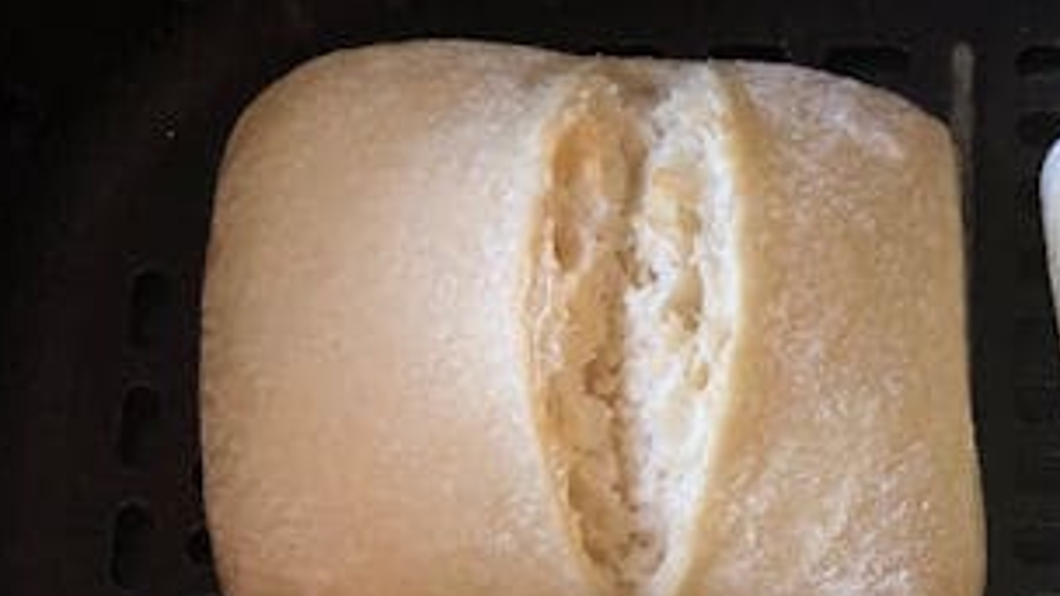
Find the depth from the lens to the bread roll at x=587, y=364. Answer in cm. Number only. 40.1
